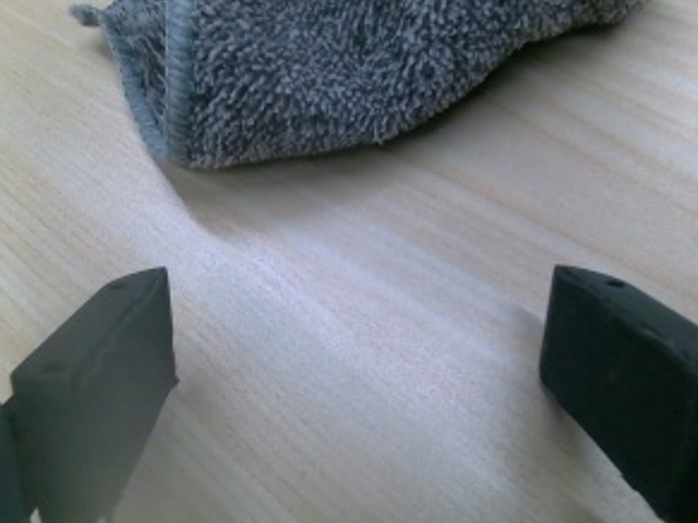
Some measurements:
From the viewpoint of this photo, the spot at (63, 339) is 2.6 inches away.
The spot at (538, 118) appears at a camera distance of 5.3 inches.
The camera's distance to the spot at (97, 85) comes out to 5.6 inches.
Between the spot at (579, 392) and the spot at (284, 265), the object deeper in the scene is the spot at (284, 265).
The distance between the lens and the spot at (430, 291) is 4.5 inches.
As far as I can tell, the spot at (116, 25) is 5.3 inches from the camera.
